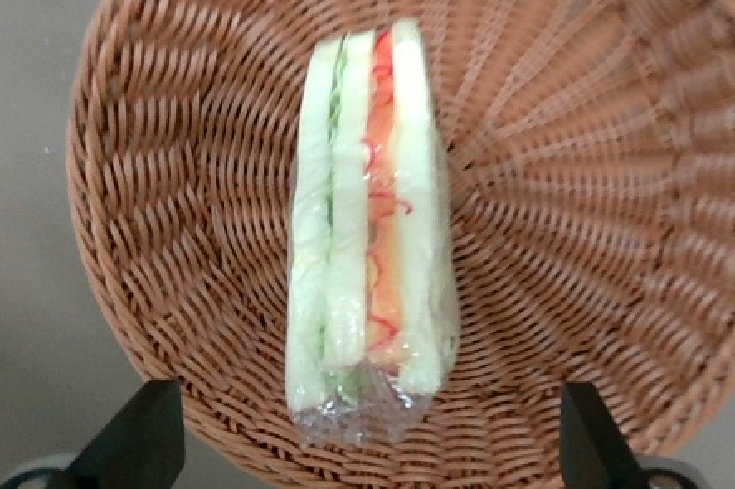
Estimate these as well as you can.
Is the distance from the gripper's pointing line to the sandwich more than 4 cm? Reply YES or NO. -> NO.
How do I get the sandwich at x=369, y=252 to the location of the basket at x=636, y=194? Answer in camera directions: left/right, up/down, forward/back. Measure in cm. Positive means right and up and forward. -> 11.3, 1.8, 8.0
